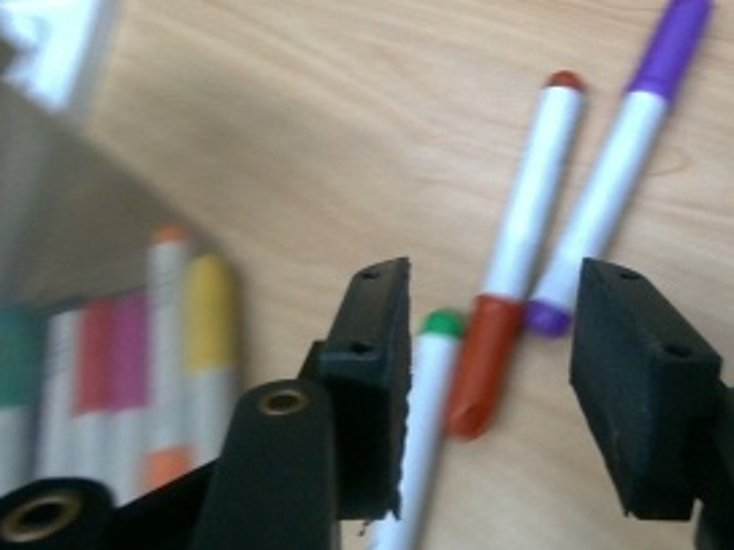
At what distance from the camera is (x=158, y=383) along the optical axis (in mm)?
228

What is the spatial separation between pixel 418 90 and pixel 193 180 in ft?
0.362

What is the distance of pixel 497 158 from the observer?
0.730 ft

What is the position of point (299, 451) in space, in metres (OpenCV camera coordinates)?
(-0.007, 0.019, 0.064)

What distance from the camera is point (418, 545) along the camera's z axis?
192 millimetres

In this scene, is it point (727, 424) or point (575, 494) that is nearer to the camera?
point (727, 424)

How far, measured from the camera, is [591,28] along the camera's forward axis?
223 mm

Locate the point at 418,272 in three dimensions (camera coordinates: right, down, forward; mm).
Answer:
(20, -1, 221)

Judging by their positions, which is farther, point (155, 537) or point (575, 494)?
point (575, 494)

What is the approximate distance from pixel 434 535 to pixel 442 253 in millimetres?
98

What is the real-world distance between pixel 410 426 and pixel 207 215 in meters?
0.138

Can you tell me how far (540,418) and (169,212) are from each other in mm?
187

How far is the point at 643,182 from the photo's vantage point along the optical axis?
0.646 feet

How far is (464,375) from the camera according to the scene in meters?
0.187

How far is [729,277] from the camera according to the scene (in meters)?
0.177

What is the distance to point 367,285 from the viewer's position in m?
0.097

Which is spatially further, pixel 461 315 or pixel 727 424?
pixel 461 315
